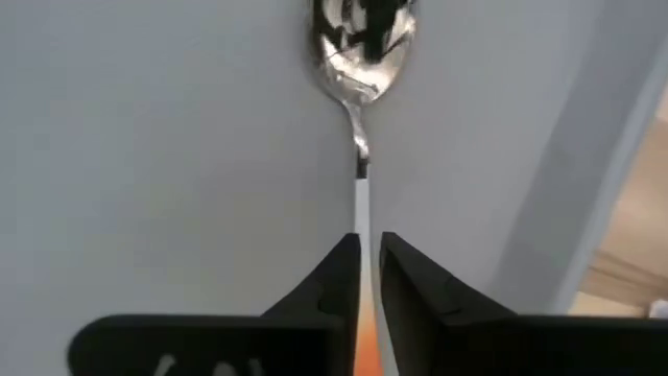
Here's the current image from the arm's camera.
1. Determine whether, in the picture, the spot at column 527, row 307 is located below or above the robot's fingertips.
The spot at column 527, row 307 appears below the robot's fingertips in the picture.
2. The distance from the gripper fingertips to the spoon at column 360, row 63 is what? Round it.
2 inches away.
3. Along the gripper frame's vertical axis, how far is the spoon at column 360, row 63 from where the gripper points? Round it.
It's 2 inches up.
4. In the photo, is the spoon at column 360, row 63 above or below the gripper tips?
In the photo, the spoon at column 360, row 63 is above the gripper tips.
